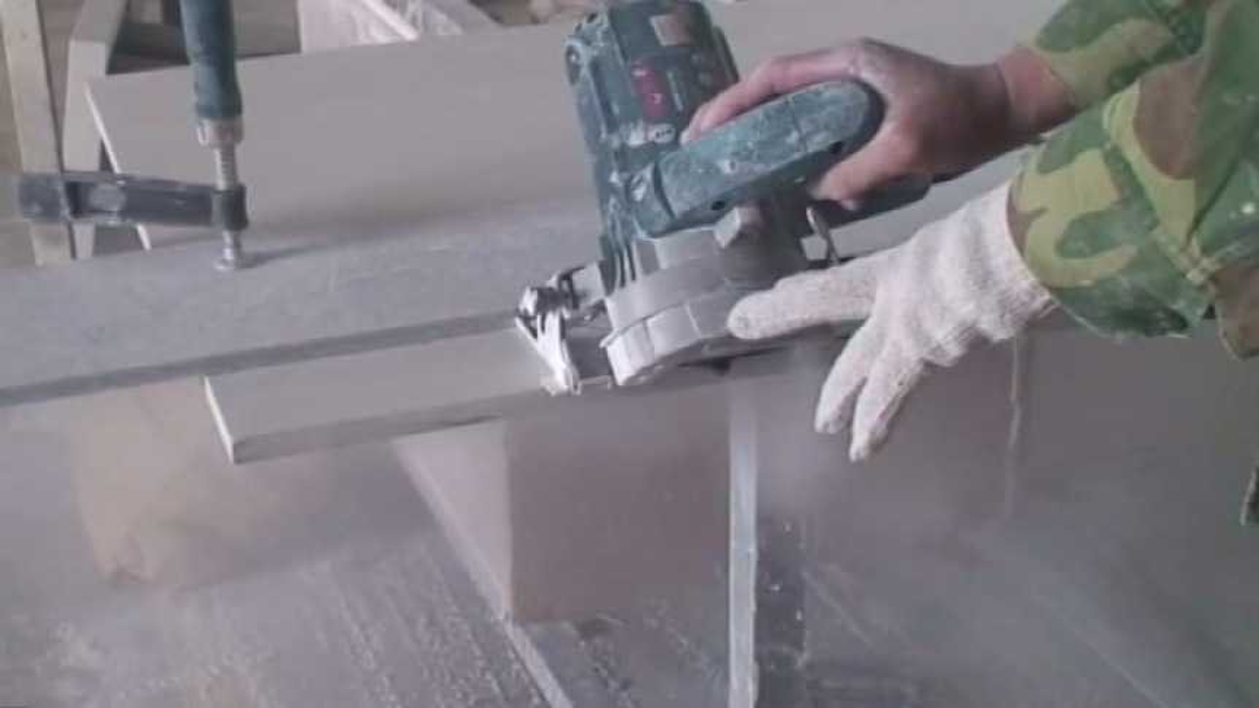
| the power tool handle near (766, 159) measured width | 0.05 m. |
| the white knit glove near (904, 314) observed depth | 1.36 m. |
